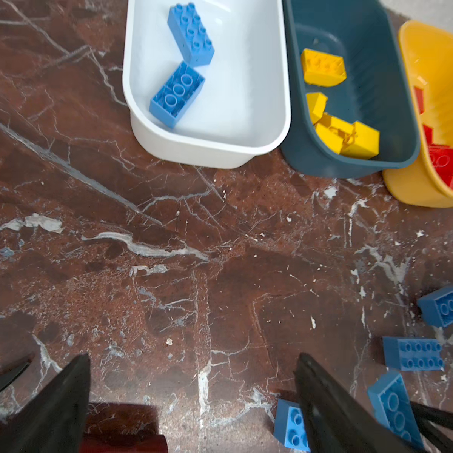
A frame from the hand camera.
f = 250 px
Hit the yellow brick at (322, 67) from its right side, as seen in the image: would it move toward the picture's middle?
yes

If the blue brick at (187, 27)'s image x-coordinate (increasing rightward) were mistakenly reported using the yellow brick at (322, 67)'s, would the value be too small or too large?
too large

